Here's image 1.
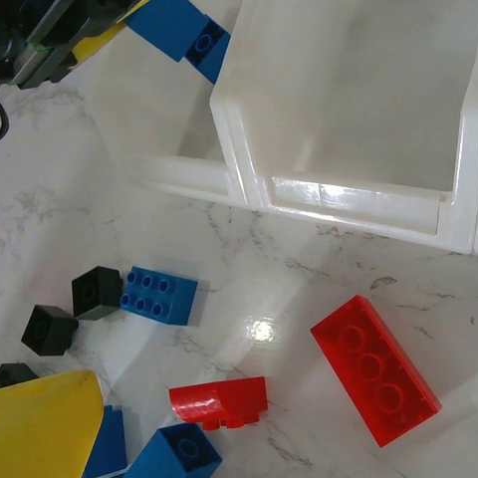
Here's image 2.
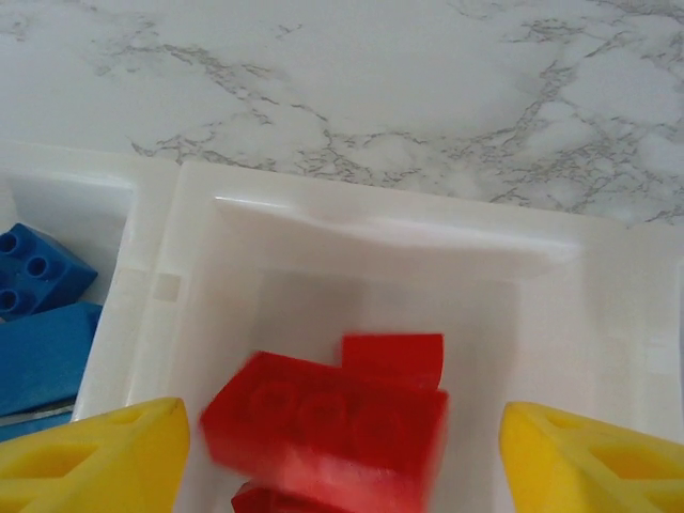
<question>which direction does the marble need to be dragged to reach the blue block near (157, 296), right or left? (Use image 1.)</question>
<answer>right</answer>
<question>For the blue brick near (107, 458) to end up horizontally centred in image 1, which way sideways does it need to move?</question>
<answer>right</answer>
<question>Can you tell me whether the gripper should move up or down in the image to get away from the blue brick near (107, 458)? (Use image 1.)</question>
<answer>up</answer>
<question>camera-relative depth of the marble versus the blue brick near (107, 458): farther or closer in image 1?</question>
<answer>farther</answer>
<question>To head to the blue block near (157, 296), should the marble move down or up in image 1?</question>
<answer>down</answer>
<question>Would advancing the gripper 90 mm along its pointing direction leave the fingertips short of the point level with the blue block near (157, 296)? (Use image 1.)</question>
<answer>yes</answer>
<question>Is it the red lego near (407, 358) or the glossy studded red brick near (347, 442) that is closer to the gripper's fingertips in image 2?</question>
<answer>glossy studded red brick</answer>
